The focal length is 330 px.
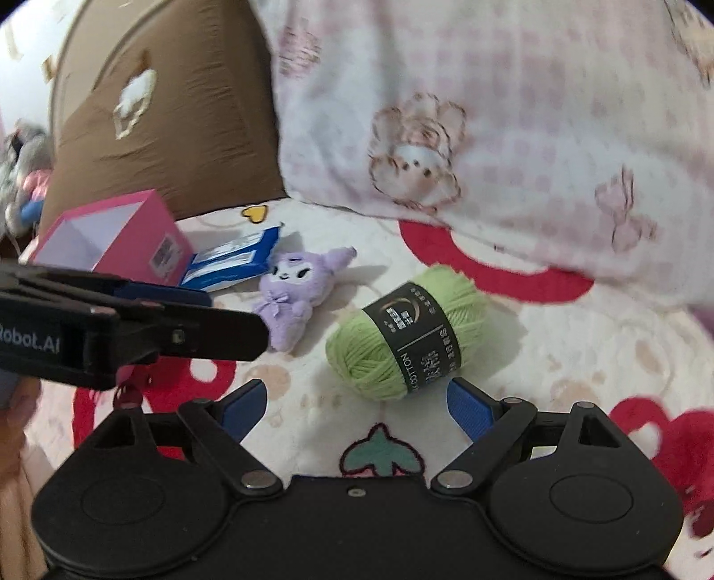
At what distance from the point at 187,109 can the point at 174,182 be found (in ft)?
0.335

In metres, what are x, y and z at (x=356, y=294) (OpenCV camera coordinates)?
(-0.002, -0.017, 0.303)

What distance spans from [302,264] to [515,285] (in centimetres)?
19.4

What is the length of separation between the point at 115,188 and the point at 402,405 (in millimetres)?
507

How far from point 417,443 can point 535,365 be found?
0.112 meters

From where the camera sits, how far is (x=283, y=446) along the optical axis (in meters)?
0.234

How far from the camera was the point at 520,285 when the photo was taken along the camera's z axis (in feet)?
0.933

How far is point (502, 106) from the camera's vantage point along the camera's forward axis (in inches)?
9.23

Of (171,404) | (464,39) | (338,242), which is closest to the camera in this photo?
(464,39)

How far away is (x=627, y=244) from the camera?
0.228 m

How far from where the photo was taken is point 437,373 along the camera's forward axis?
0.213 meters

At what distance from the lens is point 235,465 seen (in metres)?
0.062

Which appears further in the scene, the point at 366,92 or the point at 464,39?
the point at 366,92

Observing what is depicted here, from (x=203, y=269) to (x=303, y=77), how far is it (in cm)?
23.0

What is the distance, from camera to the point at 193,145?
35.2cm

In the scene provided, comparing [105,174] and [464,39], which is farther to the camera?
[105,174]

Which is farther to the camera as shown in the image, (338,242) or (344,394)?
(338,242)

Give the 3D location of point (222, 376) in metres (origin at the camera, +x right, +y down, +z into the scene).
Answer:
(-0.122, 0.055, 0.278)

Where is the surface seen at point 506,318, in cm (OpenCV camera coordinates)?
(12.5, 0.4, 26.7)

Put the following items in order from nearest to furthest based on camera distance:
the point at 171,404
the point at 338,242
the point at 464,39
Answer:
1. the point at 464,39
2. the point at 171,404
3. the point at 338,242

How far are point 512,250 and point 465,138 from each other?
11.7 cm

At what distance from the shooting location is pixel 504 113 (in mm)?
237

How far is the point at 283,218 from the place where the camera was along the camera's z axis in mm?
383
